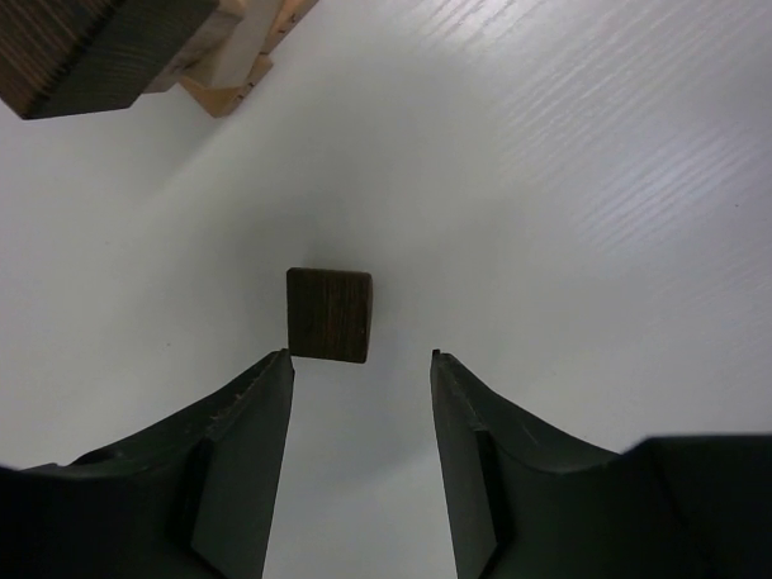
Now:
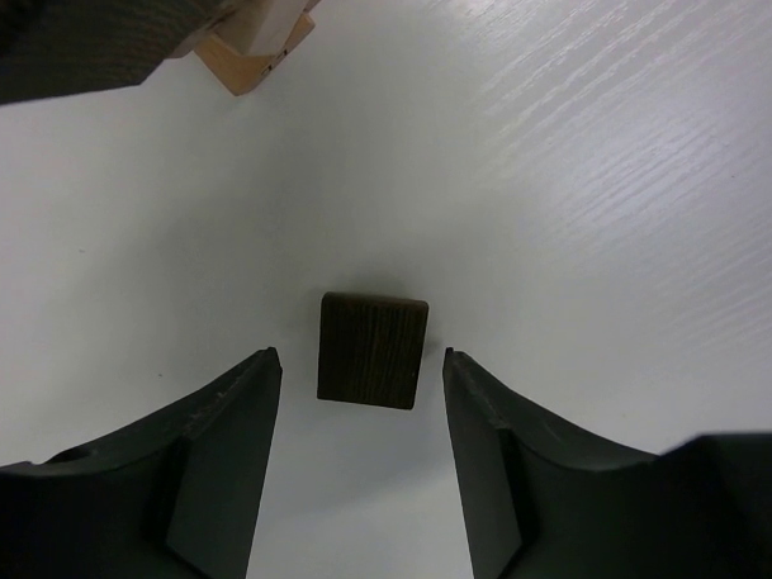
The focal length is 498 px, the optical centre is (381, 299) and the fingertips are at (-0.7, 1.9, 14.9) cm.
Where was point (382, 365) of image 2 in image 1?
[337, 325]
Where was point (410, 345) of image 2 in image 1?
[358, 306]
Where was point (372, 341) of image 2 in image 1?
[327, 305]
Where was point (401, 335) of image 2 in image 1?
[349, 299]
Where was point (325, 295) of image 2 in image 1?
[288, 271]
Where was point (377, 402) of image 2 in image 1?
[335, 357]
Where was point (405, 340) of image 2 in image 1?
[353, 303]
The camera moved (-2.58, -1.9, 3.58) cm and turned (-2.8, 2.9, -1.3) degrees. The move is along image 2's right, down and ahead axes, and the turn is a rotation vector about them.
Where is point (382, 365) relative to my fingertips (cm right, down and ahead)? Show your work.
In image 1: (337, 325)
Lens distortion: small
Without the rotation = (337, 325) rotated by (2.8, -2.9, 1.3) degrees = (311, 299)
Shift in x = 311 − 382 = -71 px
Pixels from centre = 311 − 381 = -70 px
Depth = (focal length × move right − pixels from centre × move ahead) / shift = (498 × (-2.58) − (-70) × 3.58) / (-71) = (-1284.84 − (-250.6)) / (-71) = -1034.24 / (-71) = 14.6 cm
Right of the camera = (x − centre x) × depth / focal length = (382 − 381) × 14.6 / 498 = 0.0 cm
Down from the camera = (y − centre y) × depth / focal length = (365 − 299) × 14.6 / 498 = 1.9 cm
Offset = (right, down, depth) − fingertips = (0.0, 1.9, 14.6) − (-0.7, 1.9, 14.9) = (0.7, 0.0, -0.3) cm
If I closed now, would that point be between the fingertips? yes
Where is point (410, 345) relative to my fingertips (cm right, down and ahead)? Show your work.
In image 1: (358, 306)
Lens distortion: small
Without the rotation = (358, 306) rotated by (2.8, -2.9, 1.3) degrees = (333, 281)
Shift in x = 333 − 410 = -77 px
Pixels from centre = 333 − 381 = -48 px
Depth = (focal length × move right − pixels from centre × move ahead) / shift = (498 × (-2.58) − (-48) × 3.58) / (-77) = (-1284.84 − (-171.84)) / (-77) = -1113 / (-77) = 14.5 cm
Right of the camera = (x − centre x) × depth / focal length = (410 − 381) × 14.5 / 498 = 0.8 cm
Down from the camera = (y − centre y) × depth / focal length = (345 − 299) × 14.5 / 498 = 1.3 cm
Offset = (right, down, depth) − fingertips = (0.8, 1.3, 14.5) − (-0.7, 1.9, 14.9) = (1.5, -0.6, -0.4) cm
If I closed now, would that point be between the fingertips? yes
